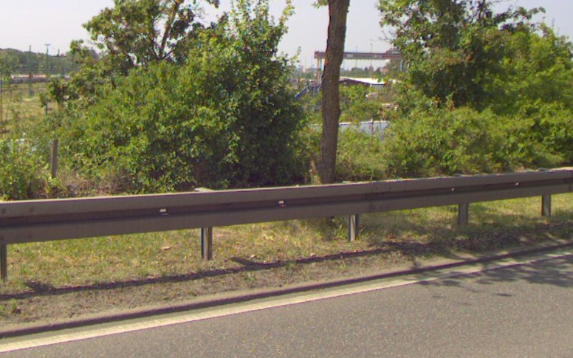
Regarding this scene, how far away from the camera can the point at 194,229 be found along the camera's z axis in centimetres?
700

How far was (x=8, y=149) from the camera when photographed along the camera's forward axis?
884cm

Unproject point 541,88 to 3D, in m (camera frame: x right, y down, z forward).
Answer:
(7.02, -2.50, 22.25)

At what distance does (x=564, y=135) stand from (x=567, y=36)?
5.96 m

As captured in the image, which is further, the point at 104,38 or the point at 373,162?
the point at 104,38

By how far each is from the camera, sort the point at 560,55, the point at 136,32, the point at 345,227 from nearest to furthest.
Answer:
the point at 345,227 < the point at 136,32 < the point at 560,55

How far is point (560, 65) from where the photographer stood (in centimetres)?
2199

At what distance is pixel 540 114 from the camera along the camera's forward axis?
19672 millimetres

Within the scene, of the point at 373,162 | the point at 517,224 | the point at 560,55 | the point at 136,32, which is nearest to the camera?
the point at 517,224

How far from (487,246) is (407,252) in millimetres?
1149

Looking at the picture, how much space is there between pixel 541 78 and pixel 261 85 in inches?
504

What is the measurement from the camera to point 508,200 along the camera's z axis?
1187cm

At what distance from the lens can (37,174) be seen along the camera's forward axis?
9.28m

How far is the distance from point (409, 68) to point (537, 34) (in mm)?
7441

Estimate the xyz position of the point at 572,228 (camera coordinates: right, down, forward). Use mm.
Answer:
(3448, 548, 10009)

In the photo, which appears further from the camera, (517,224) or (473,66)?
(473,66)

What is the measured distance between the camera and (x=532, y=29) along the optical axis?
25315mm

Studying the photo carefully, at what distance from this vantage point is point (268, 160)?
12354 mm

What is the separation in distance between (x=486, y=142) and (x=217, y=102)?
8000 millimetres

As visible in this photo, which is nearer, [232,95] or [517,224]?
[517,224]

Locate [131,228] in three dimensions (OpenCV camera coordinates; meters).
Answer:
(-1.25, 0.39, 5.81)

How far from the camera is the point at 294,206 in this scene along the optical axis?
701 cm

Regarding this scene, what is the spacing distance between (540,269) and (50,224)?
4.81 metres
